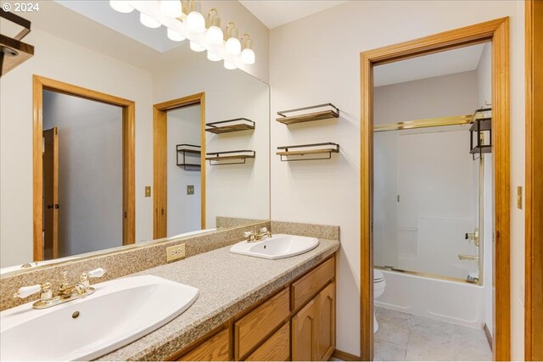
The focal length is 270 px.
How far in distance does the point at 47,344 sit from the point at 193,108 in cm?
128

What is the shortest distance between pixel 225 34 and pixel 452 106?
2.67m

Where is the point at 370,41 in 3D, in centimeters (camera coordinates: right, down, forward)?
(67, -95, 181)

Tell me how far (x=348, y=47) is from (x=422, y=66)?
1448mm

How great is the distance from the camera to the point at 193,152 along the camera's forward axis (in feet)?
5.51

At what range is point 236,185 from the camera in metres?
2.02

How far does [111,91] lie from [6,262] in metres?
0.76

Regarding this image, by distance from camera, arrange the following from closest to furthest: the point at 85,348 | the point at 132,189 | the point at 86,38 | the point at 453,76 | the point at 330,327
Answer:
the point at 85,348 < the point at 86,38 < the point at 132,189 < the point at 330,327 < the point at 453,76

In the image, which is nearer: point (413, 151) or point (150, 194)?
point (150, 194)

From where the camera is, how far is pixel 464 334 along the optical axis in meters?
2.23

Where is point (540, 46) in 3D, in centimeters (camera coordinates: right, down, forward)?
(97, -49, 96)

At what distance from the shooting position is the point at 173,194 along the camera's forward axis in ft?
5.04

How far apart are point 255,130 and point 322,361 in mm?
1672

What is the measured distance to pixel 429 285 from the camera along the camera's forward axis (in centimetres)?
254

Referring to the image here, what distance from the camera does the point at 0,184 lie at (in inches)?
35.4

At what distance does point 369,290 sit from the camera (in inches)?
71.8

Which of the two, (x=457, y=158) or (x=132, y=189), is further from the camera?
(x=457, y=158)

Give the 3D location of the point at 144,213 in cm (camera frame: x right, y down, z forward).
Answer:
(-65, 16, 136)

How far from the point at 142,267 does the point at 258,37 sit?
6.06 ft

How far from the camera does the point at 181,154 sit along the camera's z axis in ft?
5.22

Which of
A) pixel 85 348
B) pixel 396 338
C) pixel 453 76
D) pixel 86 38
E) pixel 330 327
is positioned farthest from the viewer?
pixel 453 76

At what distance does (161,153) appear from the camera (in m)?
1.44

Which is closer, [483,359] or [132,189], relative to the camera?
[132,189]
